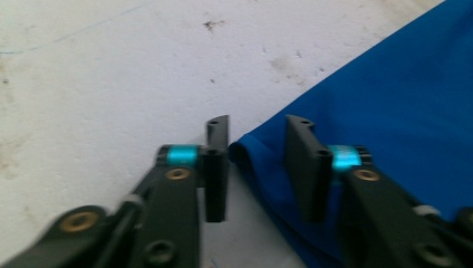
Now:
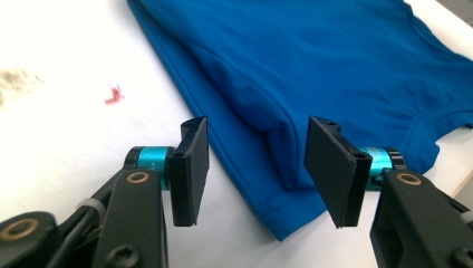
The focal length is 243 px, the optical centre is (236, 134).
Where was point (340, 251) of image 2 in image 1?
out of view
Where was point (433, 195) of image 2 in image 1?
on the gripper
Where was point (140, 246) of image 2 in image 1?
on the gripper
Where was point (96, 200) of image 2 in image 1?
on the gripper
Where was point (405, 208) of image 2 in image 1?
on the gripper
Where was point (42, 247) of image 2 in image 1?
on the gripper
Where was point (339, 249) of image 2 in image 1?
out of view
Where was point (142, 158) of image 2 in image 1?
on the gripper
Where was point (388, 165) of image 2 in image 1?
on the gripper
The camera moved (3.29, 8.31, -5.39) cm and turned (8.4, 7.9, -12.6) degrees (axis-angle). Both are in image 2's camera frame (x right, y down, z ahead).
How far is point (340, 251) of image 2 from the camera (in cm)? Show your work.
In image 1: out of view, so can't triangulate
Depth by eye ~ 12.5 cm
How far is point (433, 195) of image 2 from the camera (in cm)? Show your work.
In image 1: it moves with the camera, so can't triangulate
Depth by eye ~ 6.3 cm
